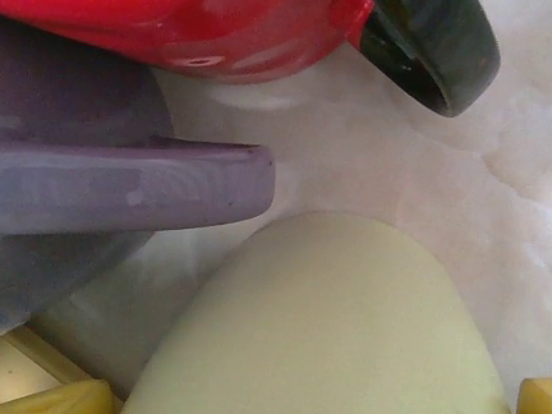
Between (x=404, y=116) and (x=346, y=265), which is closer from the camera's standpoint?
(x=346, y=265)

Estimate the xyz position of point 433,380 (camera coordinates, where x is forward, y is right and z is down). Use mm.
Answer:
(77, 25, 27)

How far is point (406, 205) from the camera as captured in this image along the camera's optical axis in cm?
14.1

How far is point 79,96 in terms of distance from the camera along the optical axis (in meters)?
0.103

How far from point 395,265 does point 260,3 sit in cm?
6.5

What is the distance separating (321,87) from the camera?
0.140 metres

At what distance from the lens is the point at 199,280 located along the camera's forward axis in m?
0.156

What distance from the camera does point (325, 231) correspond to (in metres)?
0.127

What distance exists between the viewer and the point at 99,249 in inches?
4.82

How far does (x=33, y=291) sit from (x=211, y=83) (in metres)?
0.073

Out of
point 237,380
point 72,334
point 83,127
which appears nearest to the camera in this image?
point 237,380

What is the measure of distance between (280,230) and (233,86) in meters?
0.043

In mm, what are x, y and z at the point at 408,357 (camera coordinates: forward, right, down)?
(80, 22, 25)

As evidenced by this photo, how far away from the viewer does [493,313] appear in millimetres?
142

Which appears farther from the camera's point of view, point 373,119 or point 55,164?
point 373,119

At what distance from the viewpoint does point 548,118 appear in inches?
5.16

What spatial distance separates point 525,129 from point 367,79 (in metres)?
0.045

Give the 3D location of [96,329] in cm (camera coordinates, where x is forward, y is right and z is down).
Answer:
(16.4, -5.7, 3.9)

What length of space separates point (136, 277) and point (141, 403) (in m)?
0.083

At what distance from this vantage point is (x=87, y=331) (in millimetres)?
165

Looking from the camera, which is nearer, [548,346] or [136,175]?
[136,175]

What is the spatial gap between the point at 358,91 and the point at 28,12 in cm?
8.9

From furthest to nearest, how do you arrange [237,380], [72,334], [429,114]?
[72,334], [429,114], [237,380]
